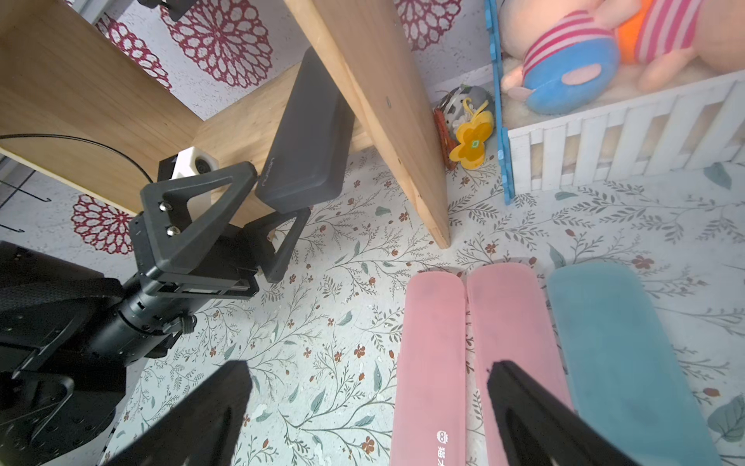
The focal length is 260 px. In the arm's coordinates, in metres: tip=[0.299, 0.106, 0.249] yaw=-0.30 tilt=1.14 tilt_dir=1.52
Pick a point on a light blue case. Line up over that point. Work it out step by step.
Light blue case: pixel (629, 390)
Where the gripper would land: (481, 409)
Gap right in the picture: about 0.123 m
Gap up in the picture: about 0.011 m
Picture right, in the arm's axes = (cos(yaw), sin(yaw)) = (cos(-0.30), sin(-0.30)) = (0.955, -0.296)
Picture up, in the arm's axes = (-sin(yaw), cos(yaw)) = (0.296, 0.955)
Move = gap right * picture right + gap up * picture up = 0.123 * (0.955, -0.296) + 0.011 * (0.296, 0.955) = (0.121, -0.026) m
Goal = tip + move = (0.299, 0.106) + (0.121, -0.026) = (0.420, 0.080) m
Distance to move = sqrt(0.121^2 + (-0.026)^2) = 0.124 m
Lined up to begin with (within 0.02 m)? 0.124 >= 0.02, so no
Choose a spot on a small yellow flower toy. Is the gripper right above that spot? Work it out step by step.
Small yellow flower toy: pixel (474, 131)
Where the gripper would land: (481, 409)
Gap right in the picture: about 0.071 m (measured in the arm's xy plane; from this camera angle, the point appears left of the landing spot)
Gap up in the picture: about 0.307 m
Picture right, in the arm's axes = (cos(yaw), sin(yaw)) = (cos(-0.30), sin(-0.30)) = (0.955, -0.296)
Picture up, in the arm's axes = (-sin(yaw), cos(yaw)) = (0.296, 0.955)
Move = gap right * picture right + gap up * picture up = 0.071 * (0.955, -0.296) + 0.307 * (0.296, 0.955) = (0.159, 0.272) m
Goal = tip + move = (0.299, 0.106) + (0.159, 0.272) = (0.458, 0.378) m
Distance to move = sqrt(0.159^2 + 0.272^2) = 0.315 m
Lined up (within 0.02 m)? 0.315 >= 0.02, so no
